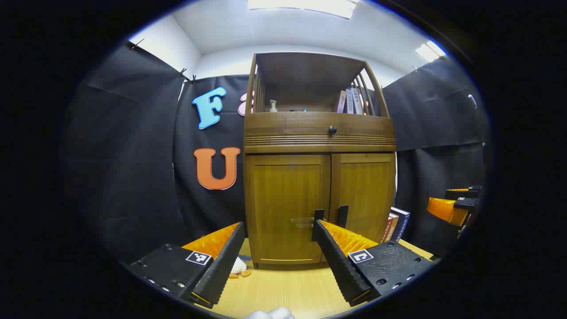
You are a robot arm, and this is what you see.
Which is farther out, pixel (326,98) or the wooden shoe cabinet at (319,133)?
Pixel (326,98)
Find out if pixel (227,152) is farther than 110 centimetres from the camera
No
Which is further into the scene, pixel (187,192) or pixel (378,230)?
Pixel (187,192)
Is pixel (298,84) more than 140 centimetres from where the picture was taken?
No
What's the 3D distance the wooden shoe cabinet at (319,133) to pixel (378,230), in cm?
48.3 centimetres
